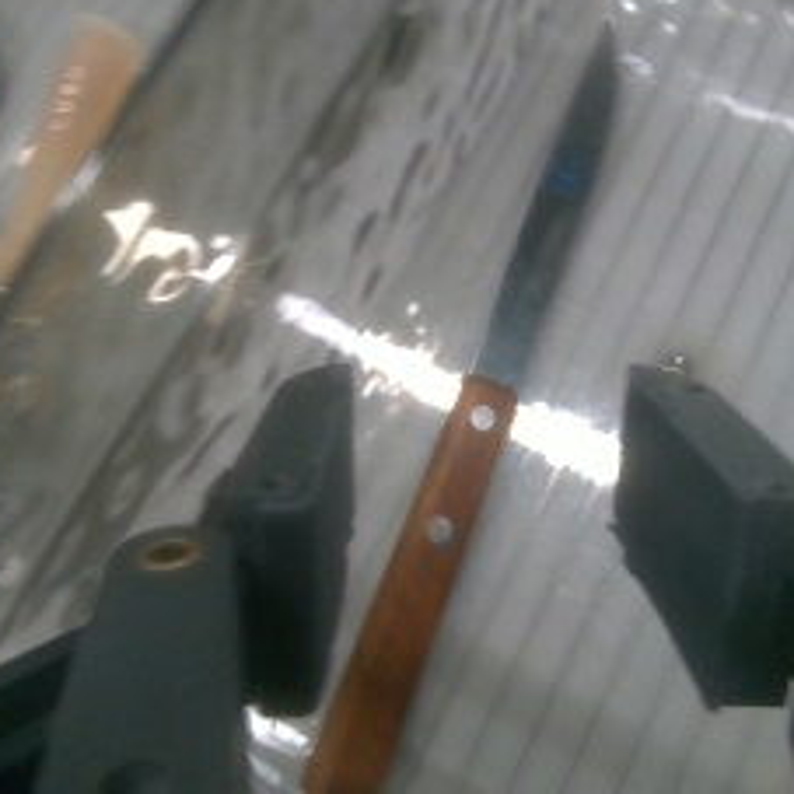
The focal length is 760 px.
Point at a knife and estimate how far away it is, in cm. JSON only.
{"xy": [355, 750], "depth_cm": 16.9}
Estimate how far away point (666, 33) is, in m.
0.216
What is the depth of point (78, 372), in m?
0.153
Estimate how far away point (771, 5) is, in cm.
21.5
